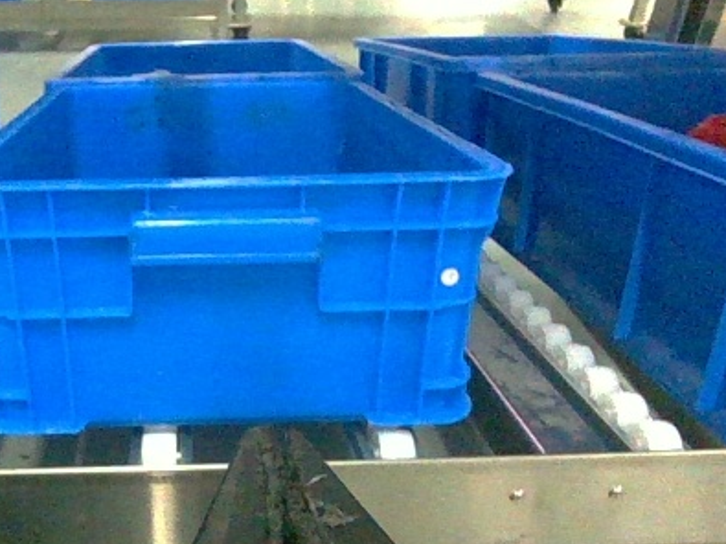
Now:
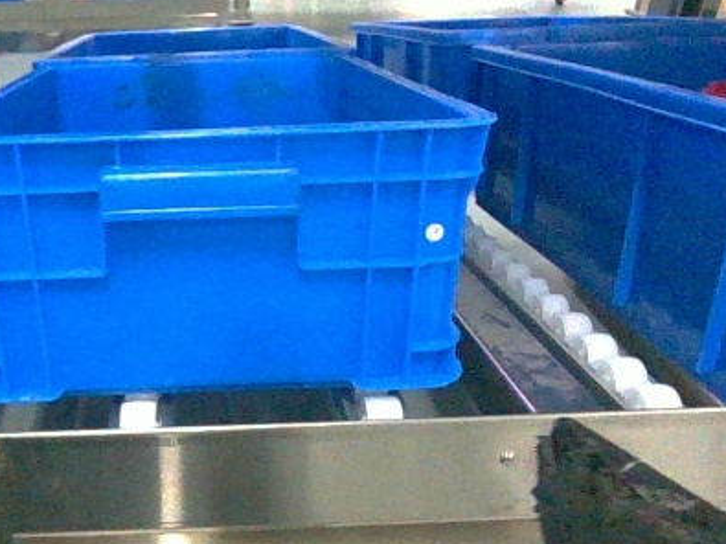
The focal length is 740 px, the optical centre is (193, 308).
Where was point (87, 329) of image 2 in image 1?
[112, 365]
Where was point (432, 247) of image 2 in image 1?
[447, 291]
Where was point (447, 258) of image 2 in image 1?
[461, 301]
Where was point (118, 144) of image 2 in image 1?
[148, 192]
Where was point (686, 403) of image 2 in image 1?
[686, 440]
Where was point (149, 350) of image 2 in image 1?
[172, 385]
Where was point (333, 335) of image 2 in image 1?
[350, 373]
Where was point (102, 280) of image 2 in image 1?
[128, 319]
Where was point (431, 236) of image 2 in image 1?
[446, 280]
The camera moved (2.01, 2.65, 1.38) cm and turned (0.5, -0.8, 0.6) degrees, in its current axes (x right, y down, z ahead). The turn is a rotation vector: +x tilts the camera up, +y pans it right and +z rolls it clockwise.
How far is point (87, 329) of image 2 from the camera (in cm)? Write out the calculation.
In image 1: (112, 365)
Lens distortion: small
Corrected for the turn = (112, 365) rotated by (-0.5, 0.8, -0.6) degrees = (123, 372)
Shift in y = 372 - 329 = 43 px
Pixels from centre = 372 - 308 = 64 px
Depth = (focal length * move down - pixels from centre * move ahead) / shift = (740 * 2.65 - 64 * 1.38) / 43 = (1961 - 88.32) / 43 = 1872.68 / 43 = 43.6 cm
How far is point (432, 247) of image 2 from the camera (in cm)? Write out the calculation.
In image 1: (447, 291)
Lens distortion: small
Corrected for the turn = (447, 291) rotated by (-0.5, 0.8, -0.6) degrees = (458, 295)
Shift in y = 295 - 247 = 48 px
Pixels from centre = 295 - 308 = -13 px
Depth = (focal length * move down - pixels from centre * move ahead) / shift = (740 * 2.65 - (-13) * 1.38) / 48 = (1961 - (-17.94)) / 48 = 1978.94 / 48 = 41.2 cm
